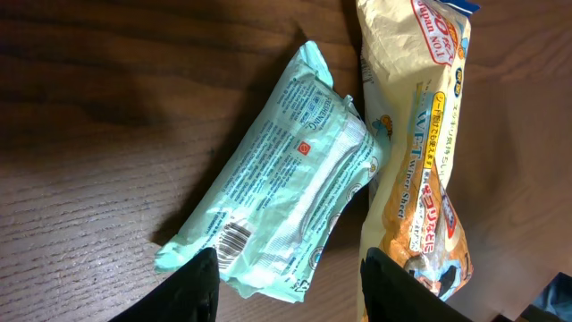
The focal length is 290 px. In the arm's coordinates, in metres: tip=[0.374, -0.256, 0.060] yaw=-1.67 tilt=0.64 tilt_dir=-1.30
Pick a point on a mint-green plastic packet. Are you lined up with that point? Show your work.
Mint-green plastic packet: at (286, 179)
Spot straight below the gripper: (230, 217)
Error right in the image ≈ 0.025 m
Error up in the image ≈ 0.016 m
Image right, in the arm's axes = (cos(yaw), sin(yaw)) = (cos(-1.67), sin(-1.67)) = (-0.099, -0.995)
Image up, in the arm's axes = (-sin(yaw), cos(yaw)) = (0.995, -0.099)
Move = error right × image right + error up × image up = 0.025 × (-0.099, -0.995) + 0.016 × (0.995, -0.099) = (0.013, -0.026) m
Target = tip + move = (0.374, -0.256) + (0.013, -0.026) = (0.387, -0.282) m
Length of the move = √(0.013² + (-0.026)²) = 0.029 m
Lined up (within 0.02 m)? 0.029 ≥ 0.02, so no
